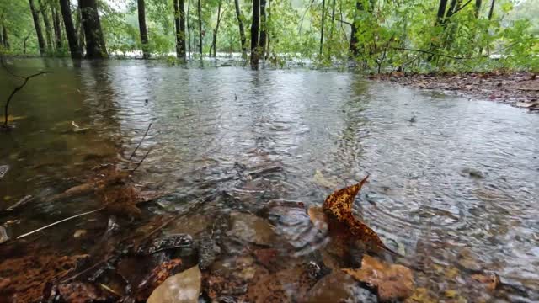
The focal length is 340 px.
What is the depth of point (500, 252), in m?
0.42
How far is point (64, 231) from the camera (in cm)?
44.7
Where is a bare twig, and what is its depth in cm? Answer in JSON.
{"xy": [59, 222], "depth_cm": 46.5}
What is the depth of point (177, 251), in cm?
42.5
